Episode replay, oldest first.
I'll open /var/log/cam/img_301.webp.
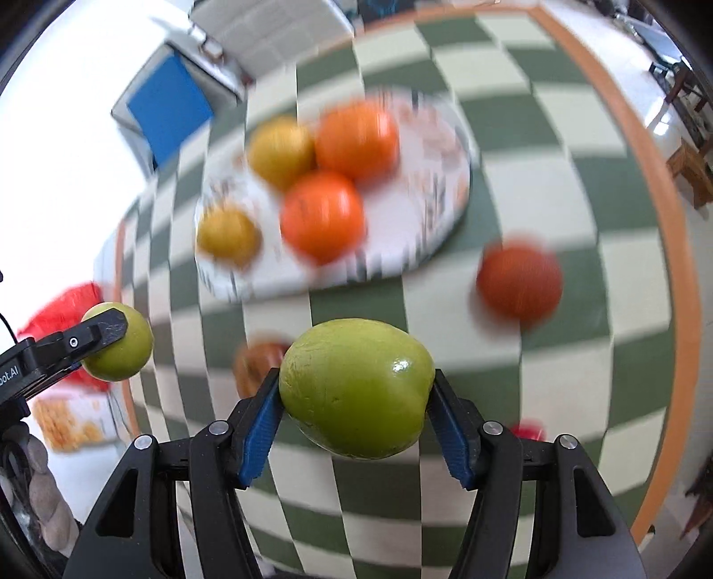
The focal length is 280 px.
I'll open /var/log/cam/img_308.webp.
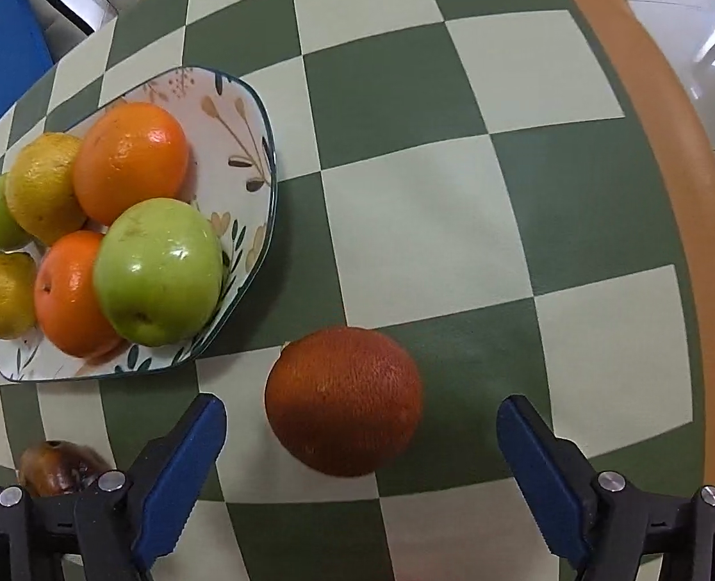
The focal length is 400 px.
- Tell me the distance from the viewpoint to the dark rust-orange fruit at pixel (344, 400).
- 4.6 in
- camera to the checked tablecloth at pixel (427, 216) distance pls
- 6.5 in
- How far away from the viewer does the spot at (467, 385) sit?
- 6.1 in
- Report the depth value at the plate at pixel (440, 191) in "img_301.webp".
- 7.0 in
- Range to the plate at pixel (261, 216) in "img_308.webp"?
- 6.1 in
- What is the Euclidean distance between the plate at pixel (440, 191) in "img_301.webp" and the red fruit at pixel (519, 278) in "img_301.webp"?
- 3.5 in
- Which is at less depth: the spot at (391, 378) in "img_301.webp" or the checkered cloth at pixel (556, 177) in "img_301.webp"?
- the spot at (391, 378) in "img_301.webp"
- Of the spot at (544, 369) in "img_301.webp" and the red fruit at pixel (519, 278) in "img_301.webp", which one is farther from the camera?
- the spot at (544, 369) in "img_301.webp"
